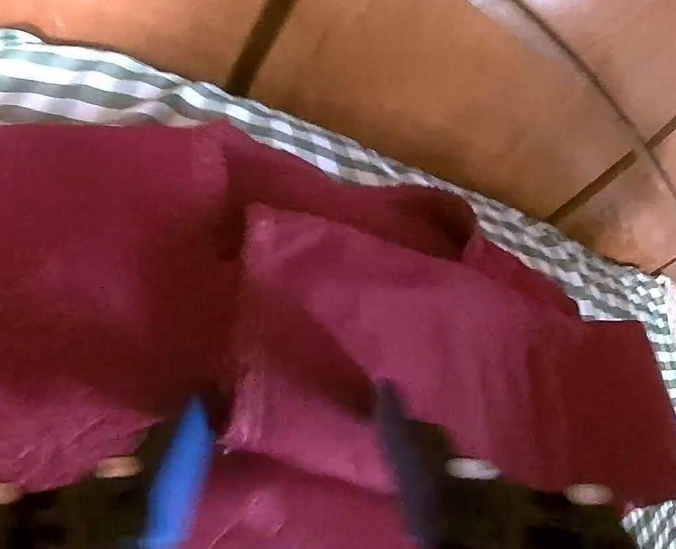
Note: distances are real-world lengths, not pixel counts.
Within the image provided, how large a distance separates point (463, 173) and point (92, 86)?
1.142 feet

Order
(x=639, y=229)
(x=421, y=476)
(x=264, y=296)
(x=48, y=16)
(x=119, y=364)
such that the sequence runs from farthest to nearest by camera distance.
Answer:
(x=639, y=229) > (x=48, y=16) > (x=264, y=296) > (x=119, y=364) > (x=421, y=476)

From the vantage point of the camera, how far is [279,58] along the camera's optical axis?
0.284 m

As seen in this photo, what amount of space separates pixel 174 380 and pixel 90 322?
0.030 metres

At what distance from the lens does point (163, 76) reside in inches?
7.85

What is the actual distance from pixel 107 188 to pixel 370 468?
127 mm

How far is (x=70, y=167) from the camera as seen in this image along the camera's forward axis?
119 millimetres

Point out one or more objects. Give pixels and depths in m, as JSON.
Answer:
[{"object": "glossy wooden wardrobe", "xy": [358, 8], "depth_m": 0.255}, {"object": "dark red garment", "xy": [25, 276], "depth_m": 0.098}]

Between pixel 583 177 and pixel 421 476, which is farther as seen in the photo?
pixel 583 177

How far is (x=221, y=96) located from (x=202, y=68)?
9.2 centimetres

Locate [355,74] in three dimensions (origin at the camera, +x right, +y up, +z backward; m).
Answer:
(0.017, 0.160, -0.303)

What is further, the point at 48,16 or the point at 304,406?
the point at 48,16

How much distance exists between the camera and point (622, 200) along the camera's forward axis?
1.509 ft

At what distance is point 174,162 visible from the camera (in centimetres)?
14.3

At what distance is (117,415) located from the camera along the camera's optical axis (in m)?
0.097

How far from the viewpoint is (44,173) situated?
0.370ft

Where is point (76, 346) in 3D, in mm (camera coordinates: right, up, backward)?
(-73, -20, -99)

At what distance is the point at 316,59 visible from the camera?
0.944 feet
